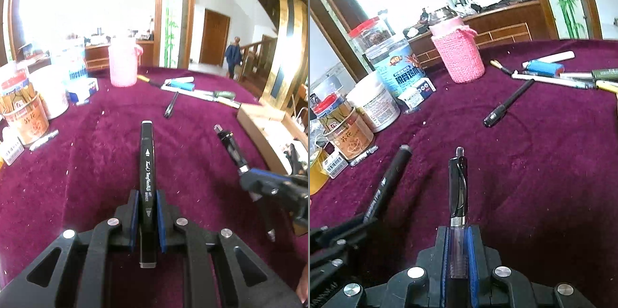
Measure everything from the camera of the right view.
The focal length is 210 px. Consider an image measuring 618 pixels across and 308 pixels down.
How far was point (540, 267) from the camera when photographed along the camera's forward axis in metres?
0.13

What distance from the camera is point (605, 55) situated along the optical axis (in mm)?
337

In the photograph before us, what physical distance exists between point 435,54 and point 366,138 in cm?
95.1

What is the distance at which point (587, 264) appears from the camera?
119 millimetres

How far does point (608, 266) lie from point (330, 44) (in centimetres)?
193.2

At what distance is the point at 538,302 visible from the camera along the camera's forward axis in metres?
0.06

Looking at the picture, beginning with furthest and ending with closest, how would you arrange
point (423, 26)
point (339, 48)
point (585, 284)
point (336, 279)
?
1. point (339, 48)
2. point (423, 26)
3. point (585, 284)
4. point (336, 279)

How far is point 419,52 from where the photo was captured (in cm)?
115.8

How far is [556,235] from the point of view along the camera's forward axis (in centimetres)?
14.7

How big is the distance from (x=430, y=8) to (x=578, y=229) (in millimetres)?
435

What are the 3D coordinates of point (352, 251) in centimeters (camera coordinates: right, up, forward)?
(-8.7, -7.4, 13.1)

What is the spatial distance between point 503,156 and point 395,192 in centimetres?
14.6

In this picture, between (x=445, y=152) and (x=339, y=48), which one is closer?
(x=445, y=152)

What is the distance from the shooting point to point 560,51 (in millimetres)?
402

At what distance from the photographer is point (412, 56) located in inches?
17.11

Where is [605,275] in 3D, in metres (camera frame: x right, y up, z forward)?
(0.109, -0.085, 0.107)

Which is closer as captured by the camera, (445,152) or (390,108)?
(445,152)

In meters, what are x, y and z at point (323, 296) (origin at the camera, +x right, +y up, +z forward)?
(-0.079, -0.077, 0.074)

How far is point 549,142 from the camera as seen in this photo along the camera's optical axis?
22.5 cm

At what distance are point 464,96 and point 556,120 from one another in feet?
0.63

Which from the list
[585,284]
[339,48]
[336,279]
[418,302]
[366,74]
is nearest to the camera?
[418,302]

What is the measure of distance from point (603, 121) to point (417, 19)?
4.513ft
